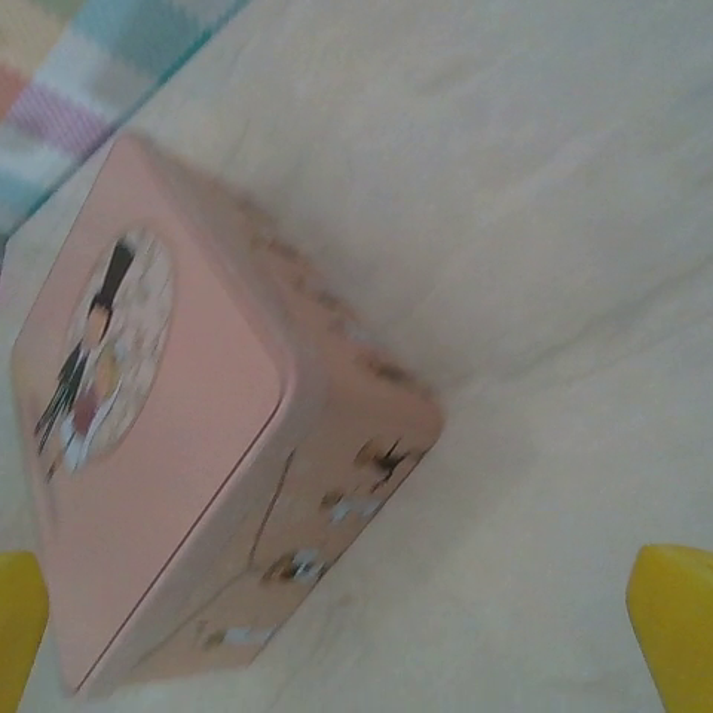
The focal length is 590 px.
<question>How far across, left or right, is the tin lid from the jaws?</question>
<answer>Left 7.0 cm</answer>
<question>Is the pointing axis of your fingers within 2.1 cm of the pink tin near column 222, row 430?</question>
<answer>No</answer>
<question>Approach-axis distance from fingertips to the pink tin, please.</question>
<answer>9.8 cm</answer>
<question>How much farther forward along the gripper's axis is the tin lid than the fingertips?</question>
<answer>14.3 cm</answer>
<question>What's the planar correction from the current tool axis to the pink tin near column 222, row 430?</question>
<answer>Left 3.7 cm / down 3.6 cm</answer>
